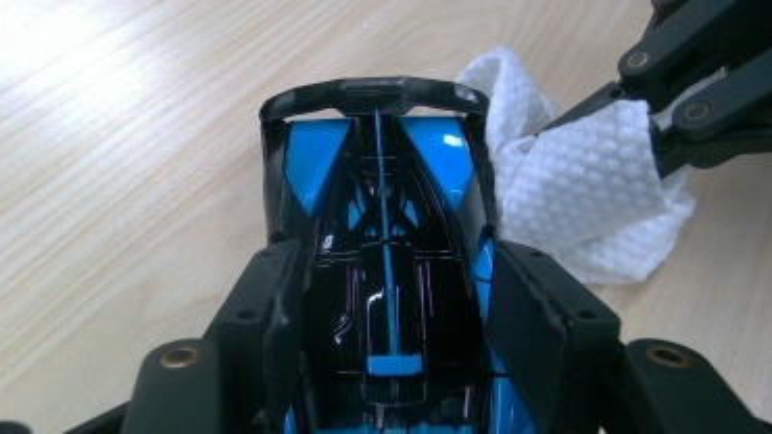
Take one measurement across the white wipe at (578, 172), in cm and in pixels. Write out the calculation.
Real size ≈ 6.1 cm
Opposite edges: (487, 124), (679, 226)
Size in pixels = √((679 - 487)² + (226 - 124)²) = 217 px
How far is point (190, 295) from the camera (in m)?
0.139
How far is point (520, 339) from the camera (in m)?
0.078
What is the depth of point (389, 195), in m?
0.119
